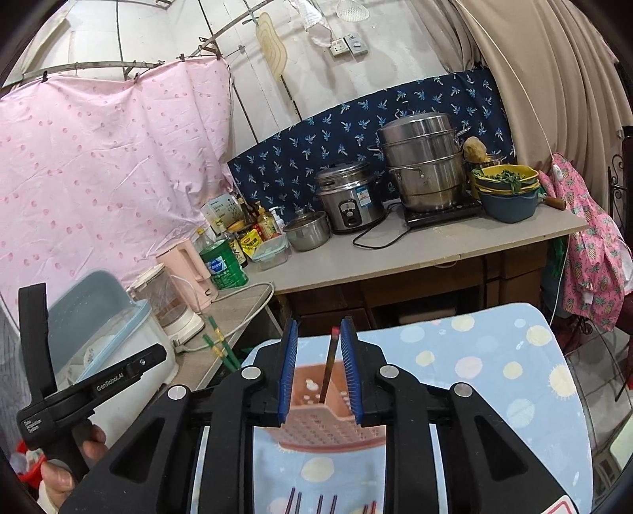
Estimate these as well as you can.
1. Give me the range from the camera to the spot at [419, 362]. Answer in cm. Roughly is fine.
Close to 38 cm.
2. Give me the range from the camera to the spot at [203, 143]. Answer in cm. Roughly is fine.
Close to 100 cm.
3. Give me the range from the camera to the spot at [167, 149]. Answer in cm. Roughly is fine.
Close to 87 cm.
4. Give me the range from the camera to the spot at [461, 389]. Answer in cm. Roughly is fine.
Close to 6 cm.
5. Give me the range from the camera to the spot at [133, 171]. Answer in cm. Roughly is fine.
Close to 68 cm.
6. Give me the range from the camera to the spot at [242, 83]. Answer in cm. Roughly is fine.
Close to 105 cm.
